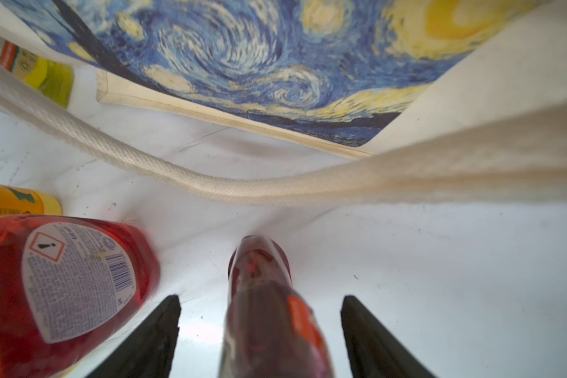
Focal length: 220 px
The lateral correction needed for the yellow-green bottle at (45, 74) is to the left.
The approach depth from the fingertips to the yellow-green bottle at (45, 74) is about 197 mm.
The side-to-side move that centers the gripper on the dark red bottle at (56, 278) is 118 mm left.
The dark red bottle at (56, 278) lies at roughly 125 mm from the camera.
